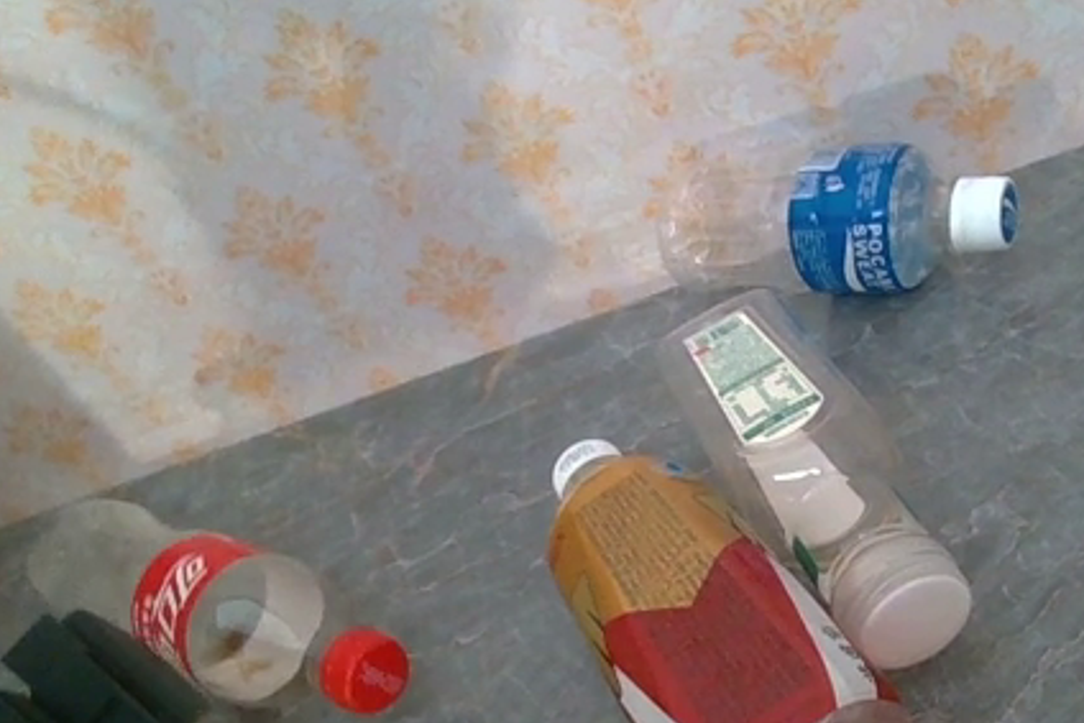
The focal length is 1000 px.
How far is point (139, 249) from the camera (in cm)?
52.4
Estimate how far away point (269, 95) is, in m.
0.471
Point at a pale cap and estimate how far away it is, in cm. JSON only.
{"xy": [908, 604], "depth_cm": 29.5}
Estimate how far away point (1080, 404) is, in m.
0.373
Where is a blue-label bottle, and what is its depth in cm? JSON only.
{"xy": [850, 223], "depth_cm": 42.0}
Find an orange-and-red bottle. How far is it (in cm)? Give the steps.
Location: (722, 660)
Edge pixels: (627, 713), (798, 584)
Size in the image = sqrt((798 - 627)**2 + (713 - 584)**2) = 214 px
Actual size ~ 6.1 cm
Distance from the camera = focal length * actual size / size in the image = 1000 * 6.1 / 214 = 28.5 cm
